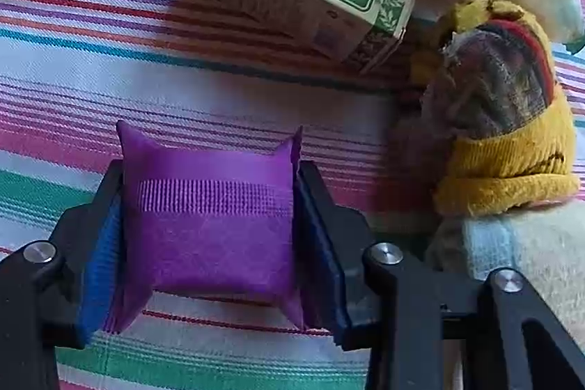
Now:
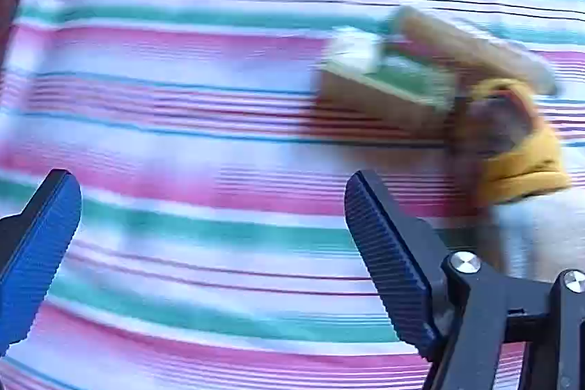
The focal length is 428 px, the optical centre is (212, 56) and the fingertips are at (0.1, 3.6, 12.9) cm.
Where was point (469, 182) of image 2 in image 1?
[428, 164]
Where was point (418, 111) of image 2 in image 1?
[351, 29]
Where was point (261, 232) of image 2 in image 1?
[68, 201]
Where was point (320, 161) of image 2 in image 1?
[179, 93]
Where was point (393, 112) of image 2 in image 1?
[308, 25]
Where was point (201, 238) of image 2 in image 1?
out of view
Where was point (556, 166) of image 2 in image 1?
[566, 163]
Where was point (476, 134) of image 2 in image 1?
[451, 88]
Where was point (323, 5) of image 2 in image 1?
out of view
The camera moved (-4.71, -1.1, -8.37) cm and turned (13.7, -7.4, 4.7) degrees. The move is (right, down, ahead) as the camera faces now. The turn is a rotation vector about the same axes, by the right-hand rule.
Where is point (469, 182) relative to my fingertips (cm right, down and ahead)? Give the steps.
In image 1: (428, 164)
Lens distortion: too large to triangulate
Estimated depth ≈ 17.6 cm
Right of the camera ≈ 12.6 cm
Down from the camera ≈ 6.2 cm
Offset = (right, down, depth) − fingertips = (12.6, 6.2, 17.6) − (0.1, 3.6, 12.9) = (12.5, 2.6, 4.7) cm
Between the fingers? no
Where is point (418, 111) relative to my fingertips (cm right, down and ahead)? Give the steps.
In image 1: (351, 29)
Lens distortion: too large to triangulate
Estimated depth ≈ 19.6 cm
Right of the camera ≈ 10.3 cm
Down from the camera ≈ 2.7 cm
Offset = (right, down, depth) − fingertips = (10.3, 2.7, 19.6) − (0.1, 3.6, 12.9) = (10.2, -0.9, 6.7) cm
Between the fingers? no
